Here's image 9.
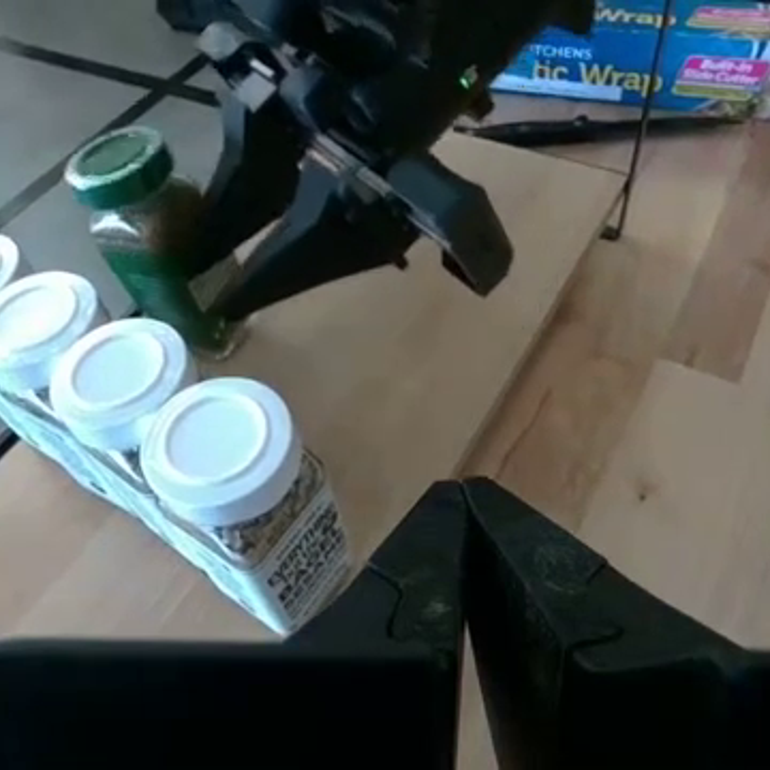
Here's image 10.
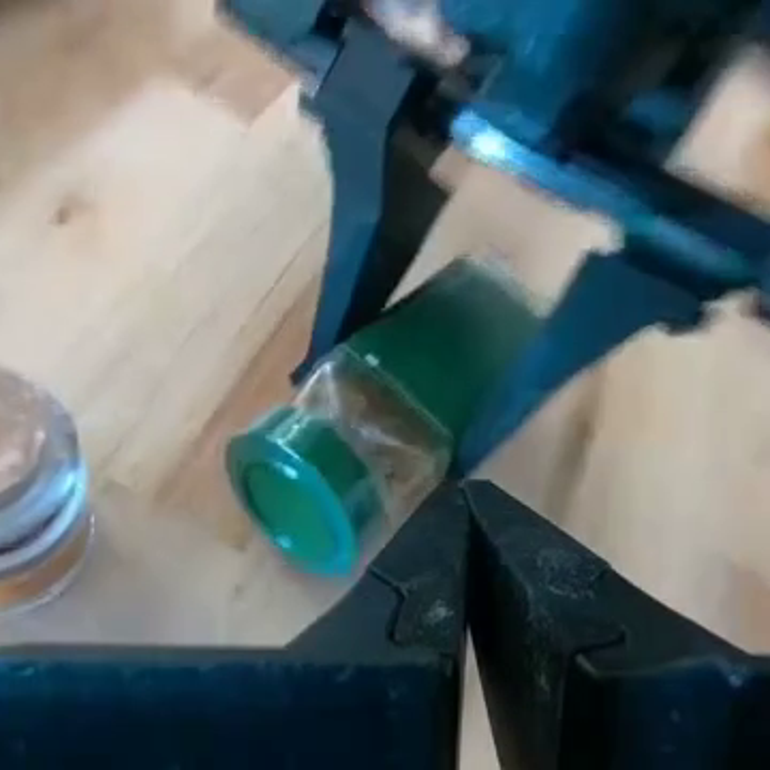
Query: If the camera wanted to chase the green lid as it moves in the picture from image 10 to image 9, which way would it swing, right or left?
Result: Left
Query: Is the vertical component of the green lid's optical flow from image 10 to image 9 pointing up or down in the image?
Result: Up
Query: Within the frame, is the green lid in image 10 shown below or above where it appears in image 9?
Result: Below
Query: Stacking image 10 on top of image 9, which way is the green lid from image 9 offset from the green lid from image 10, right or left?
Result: Left
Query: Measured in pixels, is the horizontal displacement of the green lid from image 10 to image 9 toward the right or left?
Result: Left
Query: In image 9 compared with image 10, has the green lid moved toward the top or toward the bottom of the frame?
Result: Toward the top
